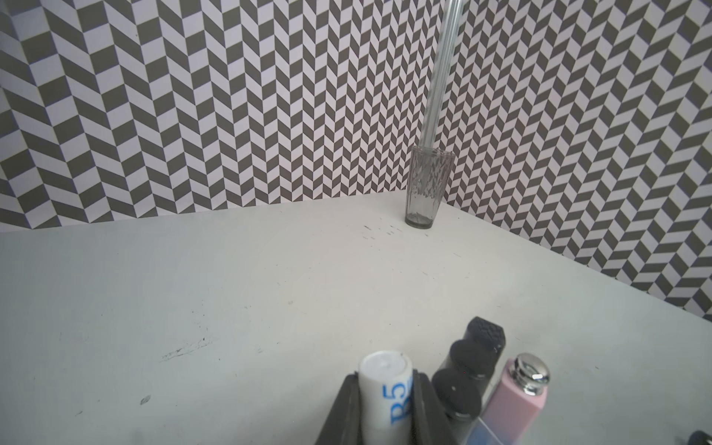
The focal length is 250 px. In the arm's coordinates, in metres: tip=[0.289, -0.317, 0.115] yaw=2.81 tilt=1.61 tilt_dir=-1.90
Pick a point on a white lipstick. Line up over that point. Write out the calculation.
White lipstick: pixel (385, 389)
Where the gripper would land: (378, 380)
Gap right in the picture: about 0.000 m
Gap up in the picture: about -0.010 m
Picture right, in the arm's axes = (cos(yaw), sin(yaw)) = (cos(2.81), sin(2.81)) = (-0.946, 0.326)
Picture up, in the arm's axes = (-sin(yaw), cos(yaw)) = (-0.326, -0.946)
Move = gap right * picture right + gap up * picture up = 0.000 * (-0.946, 0.326) + (-0.010) * (-0.326, -0.946) = (0.003, 0.009) m
New position = tip + move = (0.289, -0.317) + (0.003, 0.009) = (0.292, -0.308) m
Length of the move = sqrt(0.003^2 + 0.009^2) = 0.009 m
Lined up already (within 0.02 m)? 0.009 < 0.02, so yes
